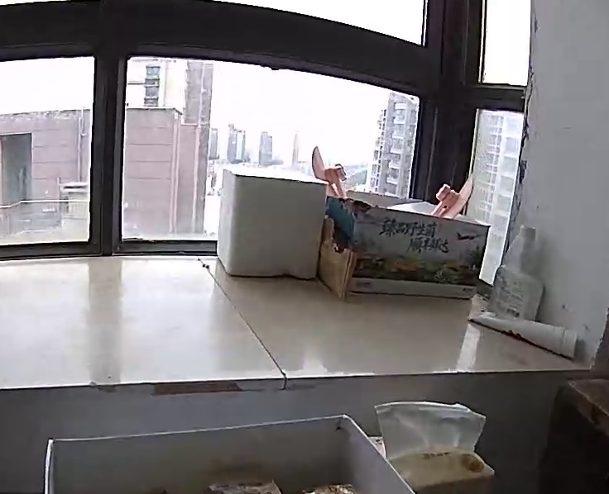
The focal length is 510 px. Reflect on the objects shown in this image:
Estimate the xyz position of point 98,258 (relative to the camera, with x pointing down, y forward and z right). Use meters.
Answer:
(0.011, 0.915, -0.388)

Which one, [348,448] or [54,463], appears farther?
[348,448]

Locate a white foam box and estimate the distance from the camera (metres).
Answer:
[270, 224], 0.883 metres

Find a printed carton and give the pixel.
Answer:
[419,253]

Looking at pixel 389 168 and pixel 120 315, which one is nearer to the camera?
pixel 120 315

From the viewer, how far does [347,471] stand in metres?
0.467

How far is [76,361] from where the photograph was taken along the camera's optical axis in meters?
0.496

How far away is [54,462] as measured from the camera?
1.187ft

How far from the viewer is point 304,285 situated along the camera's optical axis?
35.49 inches

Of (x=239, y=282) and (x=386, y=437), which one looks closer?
(x=386, y=437)

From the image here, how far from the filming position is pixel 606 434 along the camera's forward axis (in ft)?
2.014

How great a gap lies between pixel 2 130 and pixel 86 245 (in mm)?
301

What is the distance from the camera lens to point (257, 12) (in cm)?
96.8

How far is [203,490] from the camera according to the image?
42.9cm

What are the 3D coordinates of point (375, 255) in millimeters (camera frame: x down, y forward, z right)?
(12, 891, 124)

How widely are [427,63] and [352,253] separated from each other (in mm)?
577

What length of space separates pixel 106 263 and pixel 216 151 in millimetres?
328

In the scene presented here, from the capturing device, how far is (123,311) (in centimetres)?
66.2

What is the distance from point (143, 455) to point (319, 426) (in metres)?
0.173

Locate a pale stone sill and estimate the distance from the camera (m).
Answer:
(88, 335), 0.570 m
